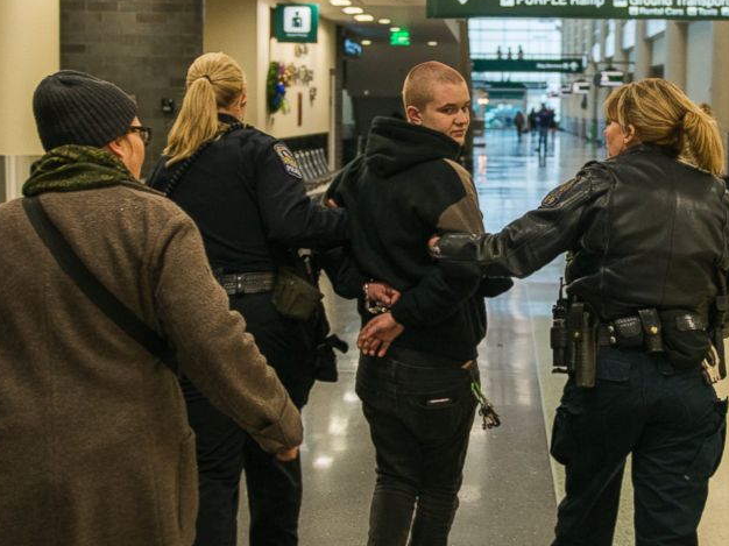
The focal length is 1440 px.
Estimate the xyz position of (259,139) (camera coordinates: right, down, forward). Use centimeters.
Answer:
(-29, -37, 403)

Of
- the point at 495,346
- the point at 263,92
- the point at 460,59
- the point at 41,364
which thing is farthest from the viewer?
the point at 460,59

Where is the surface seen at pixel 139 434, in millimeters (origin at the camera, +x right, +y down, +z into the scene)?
(-423, 304, 2684)

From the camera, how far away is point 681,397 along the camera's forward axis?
368 cm

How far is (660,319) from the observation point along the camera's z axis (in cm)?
369

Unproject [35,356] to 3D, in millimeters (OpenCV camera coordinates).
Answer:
(-605, 154, 2631)

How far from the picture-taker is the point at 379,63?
40371mm

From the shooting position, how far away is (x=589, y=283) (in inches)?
147

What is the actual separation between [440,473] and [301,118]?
800 inches

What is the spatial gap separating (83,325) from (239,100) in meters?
1.58

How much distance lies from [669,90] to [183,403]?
1702 millimetres

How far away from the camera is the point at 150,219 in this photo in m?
2.67

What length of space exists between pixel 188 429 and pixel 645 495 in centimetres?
144

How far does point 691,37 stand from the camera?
35302 millimetres

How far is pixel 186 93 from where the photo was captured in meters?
4.06

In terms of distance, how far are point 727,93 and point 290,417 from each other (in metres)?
28.6

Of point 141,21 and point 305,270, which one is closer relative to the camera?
point 305,270

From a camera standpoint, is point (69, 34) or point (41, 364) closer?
point (41, 364)

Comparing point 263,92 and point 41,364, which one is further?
point 263,92

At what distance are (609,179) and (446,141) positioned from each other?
494 millimetres

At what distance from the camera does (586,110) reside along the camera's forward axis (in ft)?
246

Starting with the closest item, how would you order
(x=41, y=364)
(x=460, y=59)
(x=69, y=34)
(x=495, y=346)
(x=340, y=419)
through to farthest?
1. (x=41, y=364)
2. (x=340, y=419)
3. (x=495, y=346)
4. (x=69, y=34)
5. (x=460, y=59)

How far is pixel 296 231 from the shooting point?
3947 mm
